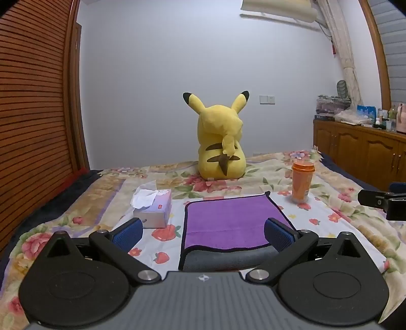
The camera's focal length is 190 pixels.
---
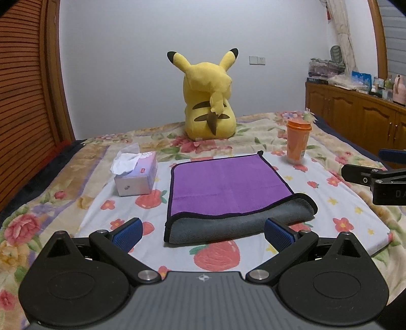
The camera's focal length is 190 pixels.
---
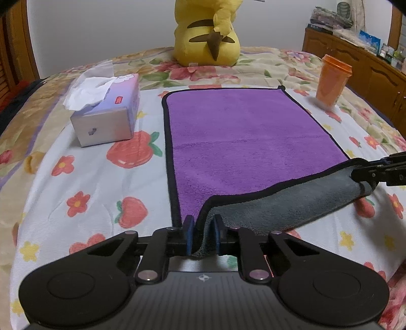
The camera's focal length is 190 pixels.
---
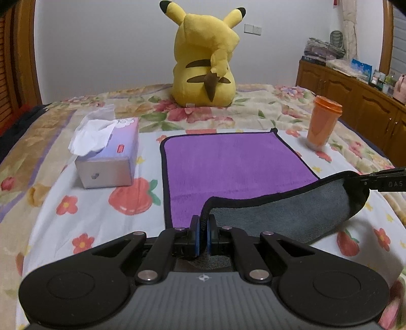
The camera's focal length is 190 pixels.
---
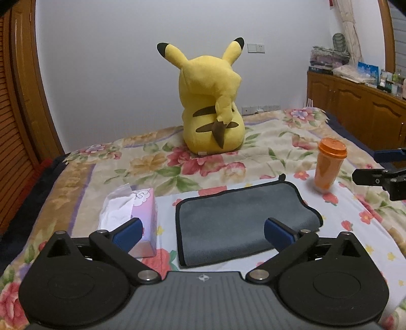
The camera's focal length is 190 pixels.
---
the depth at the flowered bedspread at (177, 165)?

About 65.1 cm from the camera.

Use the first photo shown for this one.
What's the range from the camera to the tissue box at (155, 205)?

Looks like 50.5 cm.

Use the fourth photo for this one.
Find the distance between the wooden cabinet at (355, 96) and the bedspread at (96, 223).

~165.6 cm

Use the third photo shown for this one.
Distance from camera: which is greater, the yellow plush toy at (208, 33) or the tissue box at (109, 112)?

Probably the yellow plush toy.

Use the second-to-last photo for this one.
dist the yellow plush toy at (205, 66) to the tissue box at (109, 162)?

approx 48.0 cm

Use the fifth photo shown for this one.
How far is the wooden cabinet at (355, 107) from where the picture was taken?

Its depth is about 106.1 cm.

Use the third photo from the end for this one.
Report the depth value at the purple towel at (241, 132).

Close to 27.5 cm.

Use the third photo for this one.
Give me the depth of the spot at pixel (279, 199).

Roughly 17.4 cm from the viewpoint.

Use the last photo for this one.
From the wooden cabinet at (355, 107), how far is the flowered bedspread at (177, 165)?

About 143.6 cm.

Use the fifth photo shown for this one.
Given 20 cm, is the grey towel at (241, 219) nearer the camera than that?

No

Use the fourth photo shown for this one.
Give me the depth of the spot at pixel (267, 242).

Roughly 8.3 cm from the viewpoint.

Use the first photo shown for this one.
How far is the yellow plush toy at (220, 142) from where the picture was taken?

I'd say 85.7 cm.

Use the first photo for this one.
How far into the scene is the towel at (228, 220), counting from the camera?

Somewhere near 51.6 cm.

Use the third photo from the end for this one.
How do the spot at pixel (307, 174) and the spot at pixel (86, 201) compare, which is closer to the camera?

The spot at pixel (86, 201) is closer.

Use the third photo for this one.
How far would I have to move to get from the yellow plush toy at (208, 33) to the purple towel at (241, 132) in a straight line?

approx 42.7 cm

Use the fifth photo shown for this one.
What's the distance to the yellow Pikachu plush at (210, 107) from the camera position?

About 61.5 cm.

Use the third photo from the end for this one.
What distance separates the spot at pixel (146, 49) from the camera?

That's 123.0 cm.

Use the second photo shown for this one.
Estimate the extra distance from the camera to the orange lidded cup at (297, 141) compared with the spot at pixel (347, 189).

It's 11.1 cm deeper.

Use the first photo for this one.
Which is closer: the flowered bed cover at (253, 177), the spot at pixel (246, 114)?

The flowered bed cover at (253, 177) is closer.

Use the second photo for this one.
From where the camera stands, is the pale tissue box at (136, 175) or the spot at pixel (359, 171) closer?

That would be the spot at pixel (359, 171).

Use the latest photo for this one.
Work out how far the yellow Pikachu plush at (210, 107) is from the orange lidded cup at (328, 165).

Roughly 41.7 cm.

